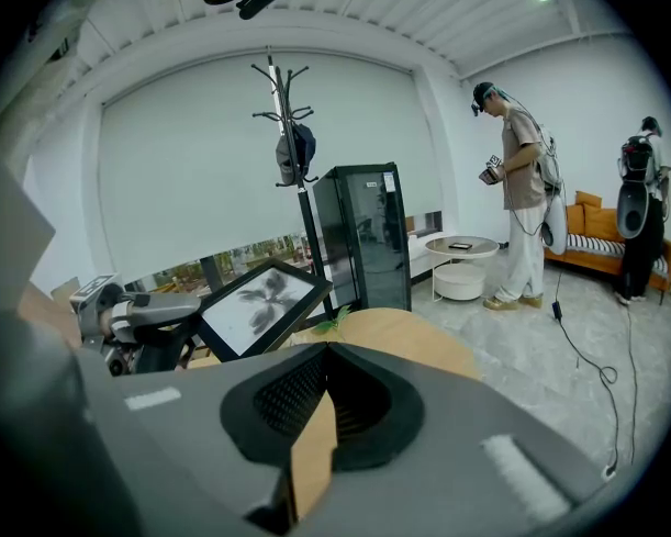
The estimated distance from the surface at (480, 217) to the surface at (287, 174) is 97 inches.
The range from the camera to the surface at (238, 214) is 43 inches.
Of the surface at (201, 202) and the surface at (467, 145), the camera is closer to the surface at (201, 202).
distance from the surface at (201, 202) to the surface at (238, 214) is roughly 12 inches
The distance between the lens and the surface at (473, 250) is 37 inches.
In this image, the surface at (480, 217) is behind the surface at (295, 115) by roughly 30 inches.
